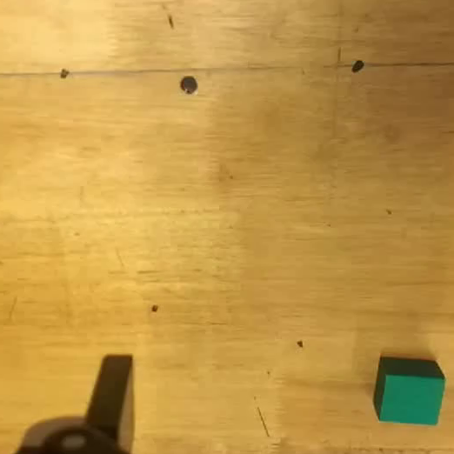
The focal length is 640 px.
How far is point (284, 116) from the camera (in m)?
0.350
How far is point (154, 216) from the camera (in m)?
0.377
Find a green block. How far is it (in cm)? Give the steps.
Pixel: (410, 378)
Edge pixels: (406, 423), (412, 358)
Size in the image = sqrt((412 - 406)**2 + (423 - 358)**2) = 65 px
Real size ~ 3.9 cm
Distance from the camera = focal length * real size / size in the image = 640 * 3.9 / 65 = 38.4 cm
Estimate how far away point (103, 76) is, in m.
0.352
